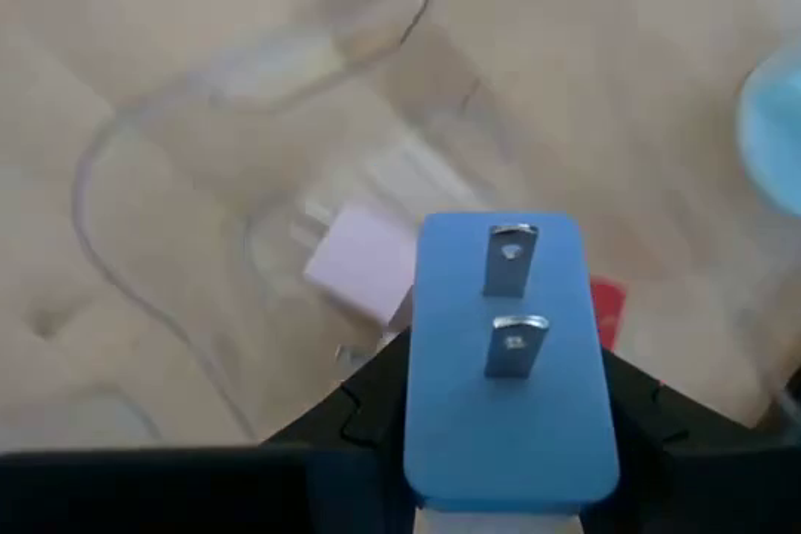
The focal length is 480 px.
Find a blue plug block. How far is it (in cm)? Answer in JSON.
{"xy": [509, 436], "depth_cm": 6.5}
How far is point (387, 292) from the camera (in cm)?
21.0
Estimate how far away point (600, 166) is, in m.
0.262
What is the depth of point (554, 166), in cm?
25.8
